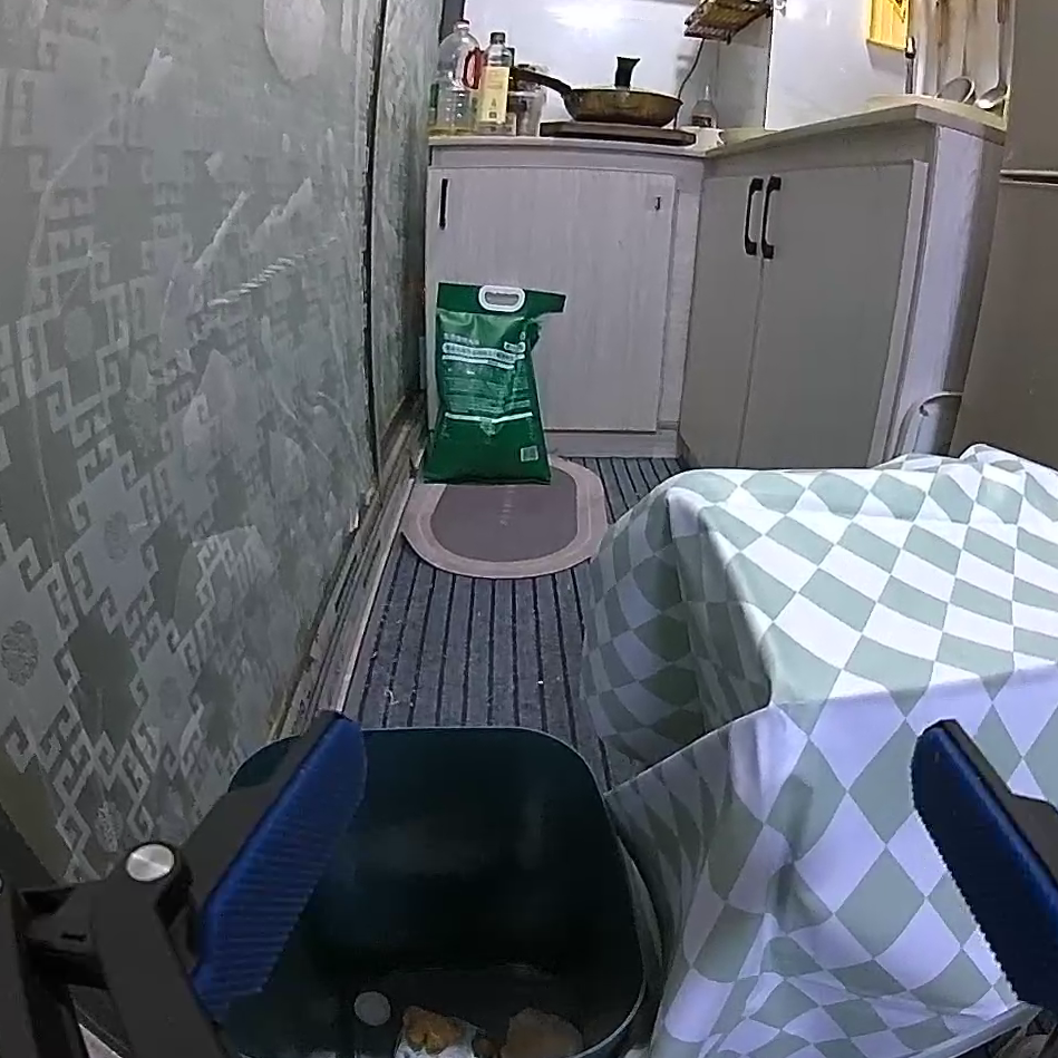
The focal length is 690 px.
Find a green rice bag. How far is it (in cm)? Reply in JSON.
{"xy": [489, 387], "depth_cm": 136.8}
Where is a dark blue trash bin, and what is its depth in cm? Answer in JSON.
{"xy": [462, 794], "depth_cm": 40.8}
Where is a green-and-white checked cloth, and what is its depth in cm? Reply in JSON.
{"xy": [919, 593], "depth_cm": 27.6}
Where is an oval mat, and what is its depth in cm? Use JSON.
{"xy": [506, 521], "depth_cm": 127.2}
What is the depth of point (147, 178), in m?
0.292
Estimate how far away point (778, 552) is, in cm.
28.6
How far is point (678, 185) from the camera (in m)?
1.340
